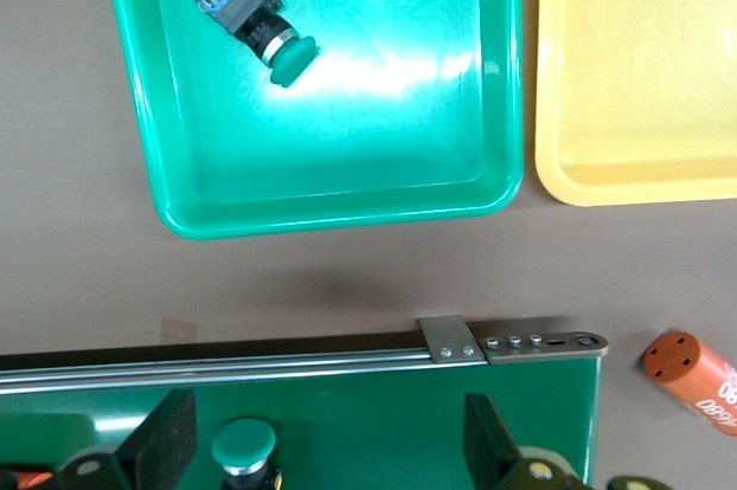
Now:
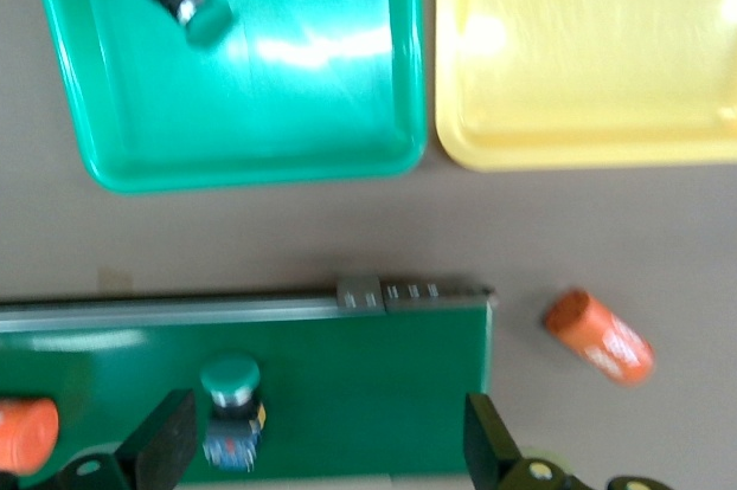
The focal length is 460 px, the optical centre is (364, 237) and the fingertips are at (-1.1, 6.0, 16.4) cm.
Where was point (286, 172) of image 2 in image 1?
[371, 214]
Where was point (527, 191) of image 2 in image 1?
[625, 226]
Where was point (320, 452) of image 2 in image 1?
out of view
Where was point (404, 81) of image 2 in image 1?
[499, 113]
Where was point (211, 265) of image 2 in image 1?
[285, 313]
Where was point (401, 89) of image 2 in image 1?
[493, 122]
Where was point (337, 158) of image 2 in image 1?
[424, 197]
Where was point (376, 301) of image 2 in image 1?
[474, 352]
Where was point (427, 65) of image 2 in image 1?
[522, 96]
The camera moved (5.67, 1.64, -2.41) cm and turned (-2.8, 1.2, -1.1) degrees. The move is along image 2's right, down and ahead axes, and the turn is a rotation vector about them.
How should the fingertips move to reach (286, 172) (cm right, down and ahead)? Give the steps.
In image 1: (371, 214)
Lens distortion: small
Corrected for the turn = (371, 214) rotated by (2.8, -1.2, 1.1) degrees = (362, 191)
Shift in x = 362 − 286 = 76 px
Pixels from centre = 362 − 364 = -2 px
Depth = (focal length × move right − pixels from centre × move ahead) / shift = (460 × 5.67 − (-2) × (-2.41)) / 76 = (2608.2 − 4.82) / 76 = 2603.38 / 76 = 34.3 cm
Right of the camera = (x − centre x) × depth / focal length = (286 − 364) × 34.3 / 460 = -5.8 cm
Down from the camera = (y − centre y) × depth / focal length = (172 − 237) × 34.3 / 460 = -4.8 cm
From the fingertips = (right, down, depth) − fingertips = (-5.8, -4.8, 34.3) − (-1.1, 6.0, 16.4) = (-4.7, -10.8, 17.9) cm
Would closing now pinch that exact spot? no
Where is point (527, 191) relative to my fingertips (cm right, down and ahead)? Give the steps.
In image 1: (625, 226)
Lens distortion: small
Corrected for the turn = (625, 226) rotated by (2.8, -1.2, 1.1) degrees = (613, 209)
Shift in x = 613 − 527 = 86 px
Pixels from centre = 613 − 364 = 249 px
Depth = (focal length × move right − pixels from centre × move ahead) / shift = (460 × 5.67 − 249 × (-2.41)) / 86 = (2608.2 − (-600.09)) / 86 = 3208.29 / 86 = 37.3 cm
Right of the camera = (x − centre x) × depth / focal length = (527 − 364) × 37.3 / 460 = 13.2 cm
Down from the camera = (y − centre y) × depth / focal length = (191 − 237) × 37.3 / 460 = -3.7 cm
From the fingertips = (right, down, depth) − fingertips = (13.2, -3.7, 37.3) − (-1.1, 6.0, 16.4) = (14.3, -9.7, 20.9) cm
Would closing now pinch that exact spot? no
